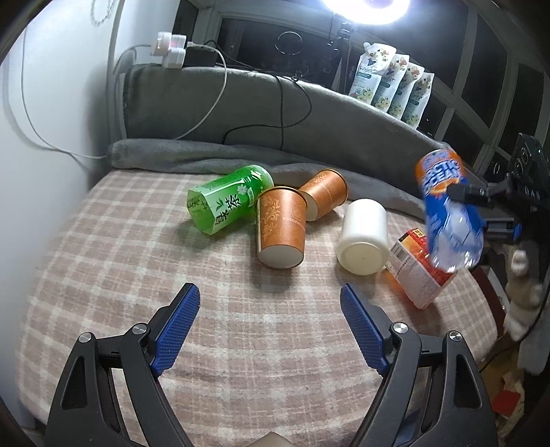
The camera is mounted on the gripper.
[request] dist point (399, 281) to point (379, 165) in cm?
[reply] 29.0
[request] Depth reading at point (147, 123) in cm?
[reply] 34.0
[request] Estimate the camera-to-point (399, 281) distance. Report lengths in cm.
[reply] 25.4
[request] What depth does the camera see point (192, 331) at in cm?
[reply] 17.3
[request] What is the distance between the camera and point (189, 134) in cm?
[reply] 36.9
